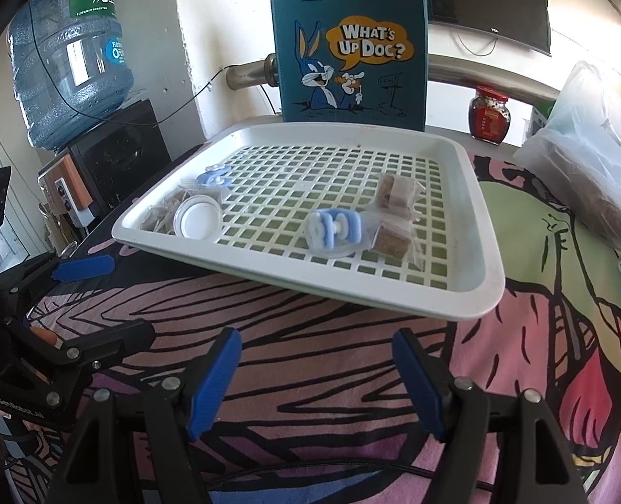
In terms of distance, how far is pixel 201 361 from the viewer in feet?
0.283

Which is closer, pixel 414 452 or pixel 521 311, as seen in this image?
pixel 414 452

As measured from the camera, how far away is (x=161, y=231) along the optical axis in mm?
201

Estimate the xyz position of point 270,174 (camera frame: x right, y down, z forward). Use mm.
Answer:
(-45, -86, 277)

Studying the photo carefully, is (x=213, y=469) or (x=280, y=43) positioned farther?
(x=280, y=43)

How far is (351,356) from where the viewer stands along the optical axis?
0.435 ft

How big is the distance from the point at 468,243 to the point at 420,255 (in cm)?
3.5

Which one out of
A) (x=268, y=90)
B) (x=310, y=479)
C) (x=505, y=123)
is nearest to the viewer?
(x=310, y=479)

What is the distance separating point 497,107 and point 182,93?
23.74 inches

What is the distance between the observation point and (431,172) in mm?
251

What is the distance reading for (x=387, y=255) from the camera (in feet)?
0.524

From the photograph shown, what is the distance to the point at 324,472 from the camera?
0.288 feet

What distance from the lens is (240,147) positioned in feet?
1.155

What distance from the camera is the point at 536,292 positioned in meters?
0.138

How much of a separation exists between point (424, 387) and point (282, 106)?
48.0 centimetres

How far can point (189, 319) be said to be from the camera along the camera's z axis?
16.1cm

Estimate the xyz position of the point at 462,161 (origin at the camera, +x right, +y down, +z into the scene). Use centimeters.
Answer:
(15.1, -9.2, 21.7)

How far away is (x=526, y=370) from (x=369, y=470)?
0.353 feet

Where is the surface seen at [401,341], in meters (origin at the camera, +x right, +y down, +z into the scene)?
(0.039, 0.038, 0.101)

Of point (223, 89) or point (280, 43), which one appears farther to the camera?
point (223, 89)

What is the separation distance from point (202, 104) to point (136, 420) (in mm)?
560

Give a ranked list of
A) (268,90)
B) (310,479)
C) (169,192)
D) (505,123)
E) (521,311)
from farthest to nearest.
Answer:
1. (268,90)
2. (505,123)
3. (169,192)
4. (521,311)
5. (310,479)

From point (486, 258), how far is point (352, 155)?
21.2cm
